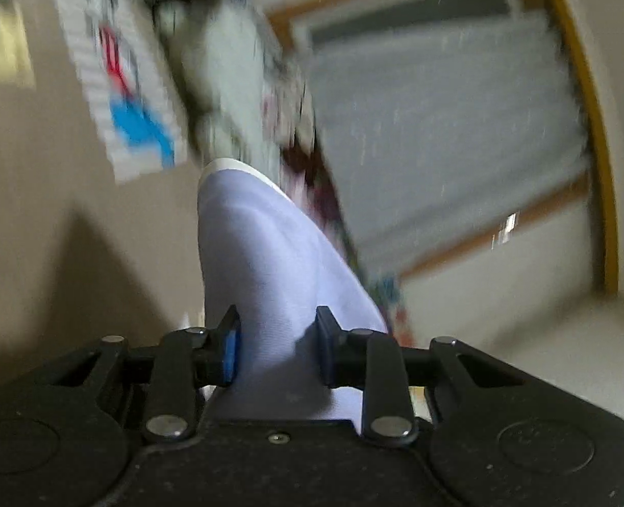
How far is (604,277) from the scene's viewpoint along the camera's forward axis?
2186 mm

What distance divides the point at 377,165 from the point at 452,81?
589mm

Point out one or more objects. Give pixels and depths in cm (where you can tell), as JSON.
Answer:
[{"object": "pale lavender garment", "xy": [273, 255], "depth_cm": 14.3}, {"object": "window", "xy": [446, 117]}]

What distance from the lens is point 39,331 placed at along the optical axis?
0.15 m

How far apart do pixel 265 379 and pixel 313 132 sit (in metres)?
1.59

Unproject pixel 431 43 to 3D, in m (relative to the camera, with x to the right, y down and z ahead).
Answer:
(0.610, -1.011, 1.590)

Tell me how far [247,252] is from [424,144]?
1780 millimetres

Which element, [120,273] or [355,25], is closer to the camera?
[120,273]

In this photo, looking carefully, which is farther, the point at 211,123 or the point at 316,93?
the point at 316,93

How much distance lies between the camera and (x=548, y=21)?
5.199 feet

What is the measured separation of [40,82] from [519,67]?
215.9cm

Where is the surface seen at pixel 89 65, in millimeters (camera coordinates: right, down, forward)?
(-220, -185, 297)

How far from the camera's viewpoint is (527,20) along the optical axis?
5.192 ft

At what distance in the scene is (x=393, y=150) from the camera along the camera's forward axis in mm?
1738

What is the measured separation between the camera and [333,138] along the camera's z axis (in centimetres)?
169.6

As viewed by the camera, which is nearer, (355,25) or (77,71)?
(77,71)

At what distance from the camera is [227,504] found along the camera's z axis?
45mm

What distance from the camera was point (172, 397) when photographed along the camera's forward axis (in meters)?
0.07
